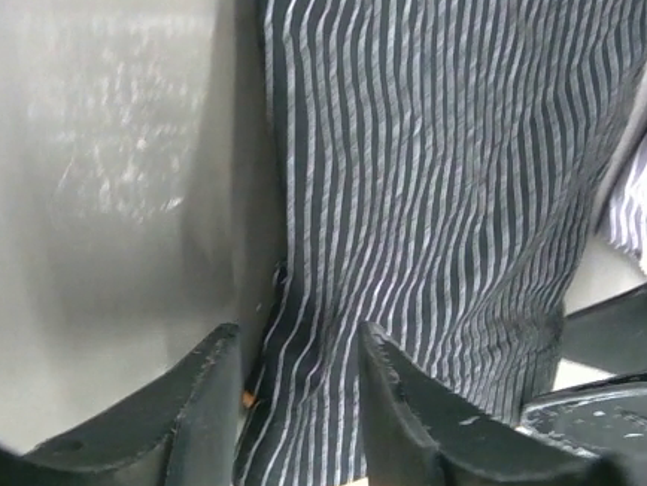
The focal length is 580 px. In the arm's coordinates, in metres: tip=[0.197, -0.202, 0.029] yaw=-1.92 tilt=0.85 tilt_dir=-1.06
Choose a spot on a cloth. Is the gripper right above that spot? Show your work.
Cloth: pixel (456, 48)
Spot straight below the gripper: (256, 315)
Gap right in the picture: about 0.064 m
Gap up in the picture: about 0.073 m
Picture right, in the arm's axes = (cos(yaw), sin(yaw)) = (cos(-1.92), sin(-1.92)) = (-0.342, -0.940)
Picture up, in the arm's axes = (-sin(yaw), cos(yaw)) = (0.940, -0.342)
Move = gap right * picture right + gap up * picture up = 0.064 * (-0.342, -0.940) + 0.073 * (0.940, -0.342) = (0.047, -0.085) m
New position = tip + move = (0.197, -0.202) + (0.047, -0.085) = (0.244, -0.287) m
Length of the move = sqrt(0.047^2 + (-0.085)^2) = 0.097 m
Lined up (within 0.02 m)? 0.097 >= 0.02, so no
